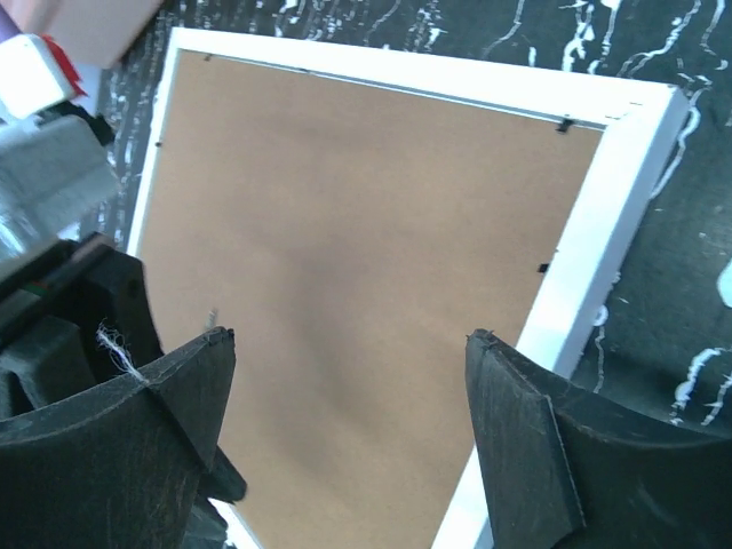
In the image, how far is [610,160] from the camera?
0.188 meters

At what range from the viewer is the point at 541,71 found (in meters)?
0.211

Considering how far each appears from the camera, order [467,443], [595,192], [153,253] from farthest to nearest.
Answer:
[153,253] → [467,443] → [595,192]

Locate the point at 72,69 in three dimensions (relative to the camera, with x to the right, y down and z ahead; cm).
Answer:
(-8.8, -6.1, 14.9)

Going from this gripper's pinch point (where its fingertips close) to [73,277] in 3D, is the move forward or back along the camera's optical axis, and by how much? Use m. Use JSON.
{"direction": "forward", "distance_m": 0.022}

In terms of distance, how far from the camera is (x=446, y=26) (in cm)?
27.5

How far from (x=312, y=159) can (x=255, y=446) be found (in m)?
0.203

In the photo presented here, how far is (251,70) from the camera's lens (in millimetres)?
377

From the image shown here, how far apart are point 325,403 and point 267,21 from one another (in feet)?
0.998

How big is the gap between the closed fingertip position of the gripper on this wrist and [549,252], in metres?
0.105

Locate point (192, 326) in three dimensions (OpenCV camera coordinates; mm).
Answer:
(-146, 44, 420)

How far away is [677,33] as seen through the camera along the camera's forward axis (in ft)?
0.640

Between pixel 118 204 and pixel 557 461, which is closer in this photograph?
pixel 557 461

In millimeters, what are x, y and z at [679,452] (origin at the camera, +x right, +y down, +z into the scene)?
(30, 17, 46)

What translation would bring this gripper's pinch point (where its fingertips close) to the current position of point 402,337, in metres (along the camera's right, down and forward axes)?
(0.025, 0.014, 0.112)

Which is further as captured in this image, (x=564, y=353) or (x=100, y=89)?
(x=100, y=89)

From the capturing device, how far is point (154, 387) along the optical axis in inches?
3.76

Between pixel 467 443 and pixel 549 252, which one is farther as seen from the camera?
pixel 467 443

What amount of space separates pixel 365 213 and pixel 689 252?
0.160 meters

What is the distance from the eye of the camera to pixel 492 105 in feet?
0.753

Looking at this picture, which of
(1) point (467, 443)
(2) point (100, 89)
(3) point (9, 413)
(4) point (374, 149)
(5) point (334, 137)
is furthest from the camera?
(2) point (100, 89)

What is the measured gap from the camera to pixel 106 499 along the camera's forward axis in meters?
0.076

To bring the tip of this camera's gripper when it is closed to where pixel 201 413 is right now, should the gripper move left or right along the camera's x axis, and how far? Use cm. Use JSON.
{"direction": "left", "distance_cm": 3.4}

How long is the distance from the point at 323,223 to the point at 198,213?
0.162m

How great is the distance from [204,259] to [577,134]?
308mm

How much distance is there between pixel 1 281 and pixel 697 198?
0.246 metres

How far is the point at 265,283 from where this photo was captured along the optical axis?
349 millimetres
